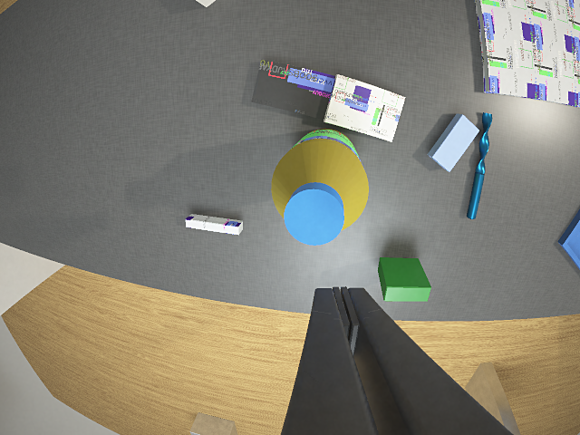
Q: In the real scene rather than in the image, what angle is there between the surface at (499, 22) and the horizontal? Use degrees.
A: 0
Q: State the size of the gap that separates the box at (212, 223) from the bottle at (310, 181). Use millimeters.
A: 85
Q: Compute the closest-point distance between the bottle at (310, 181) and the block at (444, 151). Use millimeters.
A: 75
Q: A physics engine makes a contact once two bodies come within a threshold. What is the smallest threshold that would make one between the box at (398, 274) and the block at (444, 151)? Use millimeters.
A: 108
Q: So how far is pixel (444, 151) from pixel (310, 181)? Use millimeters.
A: 177
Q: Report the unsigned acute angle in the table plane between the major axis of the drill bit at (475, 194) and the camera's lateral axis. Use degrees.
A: 89
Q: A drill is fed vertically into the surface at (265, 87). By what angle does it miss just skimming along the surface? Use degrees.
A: 90
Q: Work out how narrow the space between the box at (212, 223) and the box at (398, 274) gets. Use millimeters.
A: 162
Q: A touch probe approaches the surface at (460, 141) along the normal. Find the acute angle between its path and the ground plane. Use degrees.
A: 90
